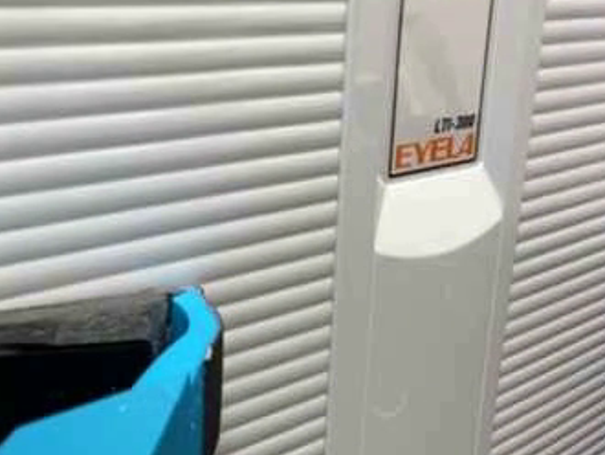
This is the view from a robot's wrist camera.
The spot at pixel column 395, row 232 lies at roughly 9 in from the camera.
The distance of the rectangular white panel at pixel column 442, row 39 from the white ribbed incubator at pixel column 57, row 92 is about 5 in.
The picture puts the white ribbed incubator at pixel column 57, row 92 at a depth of 6 in.
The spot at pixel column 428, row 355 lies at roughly 10 in from the camera.
